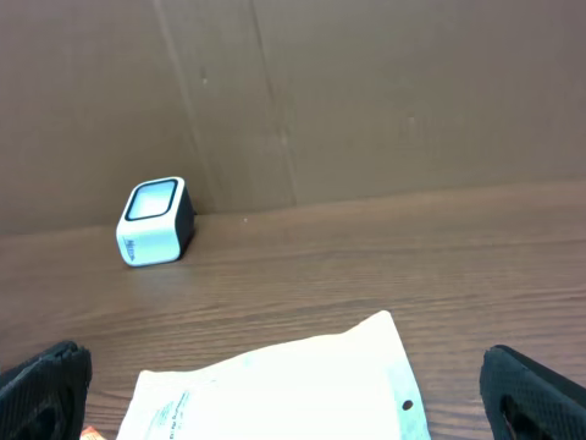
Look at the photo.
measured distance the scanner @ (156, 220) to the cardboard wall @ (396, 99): 375 millimetres
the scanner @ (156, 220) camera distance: 553 millimetres
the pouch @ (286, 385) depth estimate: 288 millimetres
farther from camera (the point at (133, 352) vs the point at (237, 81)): the point at (237, 81)
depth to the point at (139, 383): 344 millimetres
